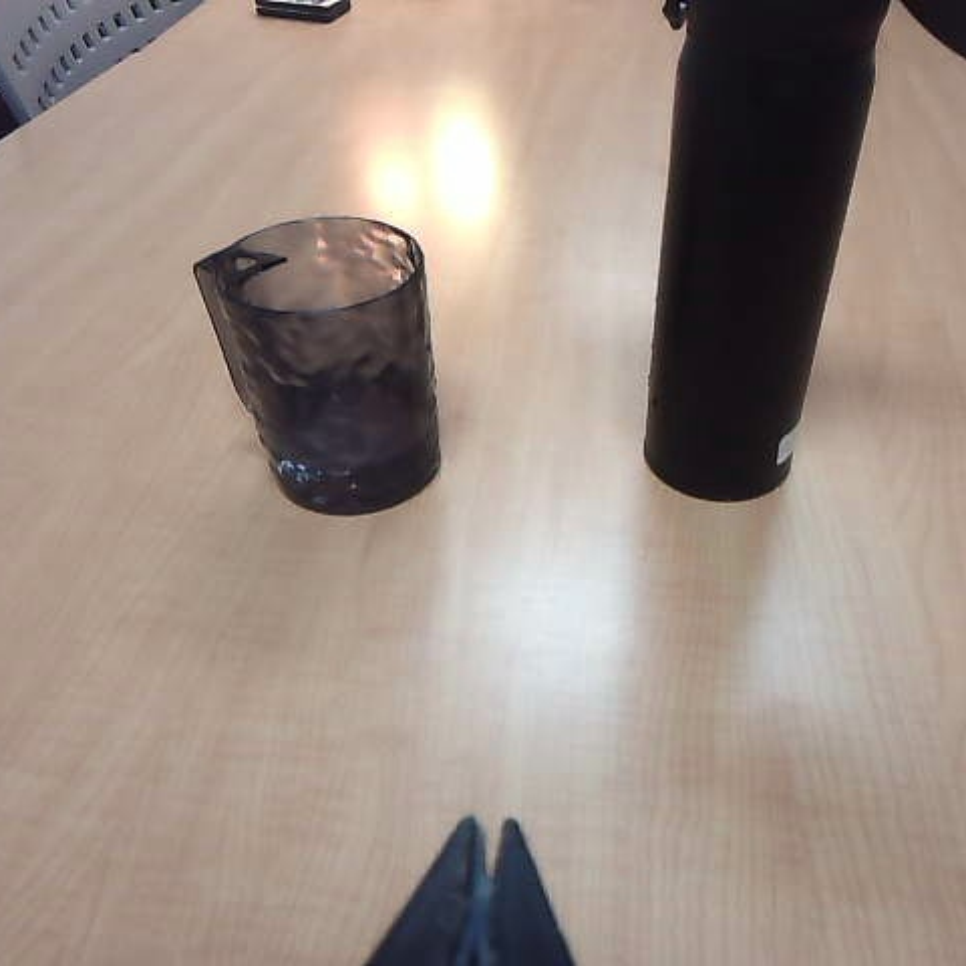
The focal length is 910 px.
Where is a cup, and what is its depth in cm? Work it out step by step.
Pixel: (335, 365)
Edge pixels: (292, 220), (395, 504)
Size in the image = √((395 − 292)² + (504 − 220)²) = 302 px
Physical size ≈ 11.9 cm
Depth = focal length × physical size / size in the image = 910 × 11.9 / 302 = 35.9 cm
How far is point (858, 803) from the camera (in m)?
0.28
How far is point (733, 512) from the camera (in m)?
0.38
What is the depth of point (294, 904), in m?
0.26
